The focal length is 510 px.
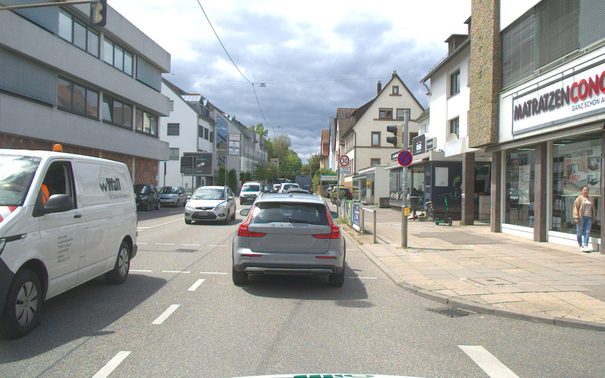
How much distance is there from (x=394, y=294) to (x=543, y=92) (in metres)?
8.80

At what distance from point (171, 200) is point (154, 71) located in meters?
11.3

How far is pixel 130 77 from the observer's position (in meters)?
35.2

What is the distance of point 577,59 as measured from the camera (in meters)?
12.2

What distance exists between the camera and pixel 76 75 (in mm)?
28094

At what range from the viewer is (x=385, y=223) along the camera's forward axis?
22.2 m

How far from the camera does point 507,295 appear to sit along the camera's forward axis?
23.9 feet

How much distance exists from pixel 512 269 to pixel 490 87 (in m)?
8.90

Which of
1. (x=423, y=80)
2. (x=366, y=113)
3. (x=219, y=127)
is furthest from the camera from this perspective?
(x=219, y=127)

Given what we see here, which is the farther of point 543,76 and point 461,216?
point 461,216

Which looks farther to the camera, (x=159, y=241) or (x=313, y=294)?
(x=159, y=241)

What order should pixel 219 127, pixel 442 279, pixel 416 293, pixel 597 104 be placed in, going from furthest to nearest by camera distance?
1. pixel 219 127
2. pixel 597 104
3. pixel 442 279
4. pixel 416 293

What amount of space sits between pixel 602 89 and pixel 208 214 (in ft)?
47.8

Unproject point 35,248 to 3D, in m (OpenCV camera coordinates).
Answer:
(-2.84, 0.62, 5.30)

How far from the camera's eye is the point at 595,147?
1253 centimetres

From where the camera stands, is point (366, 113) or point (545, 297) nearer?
point (545, 297)

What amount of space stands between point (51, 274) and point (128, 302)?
56.0 inches

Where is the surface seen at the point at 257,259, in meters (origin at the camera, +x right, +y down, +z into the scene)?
(-0.73, 1.02, 7.43)

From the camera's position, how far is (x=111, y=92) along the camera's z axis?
107 ft

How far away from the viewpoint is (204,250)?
1252 cm

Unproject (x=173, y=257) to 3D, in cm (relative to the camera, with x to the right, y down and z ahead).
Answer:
(-297, 151, 1128)

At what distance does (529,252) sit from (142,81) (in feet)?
110

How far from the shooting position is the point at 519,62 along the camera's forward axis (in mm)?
15570
